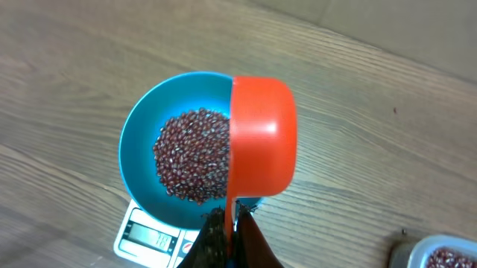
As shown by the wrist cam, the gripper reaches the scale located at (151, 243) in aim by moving down.
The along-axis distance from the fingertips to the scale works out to 14 centimeters.
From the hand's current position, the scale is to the left.
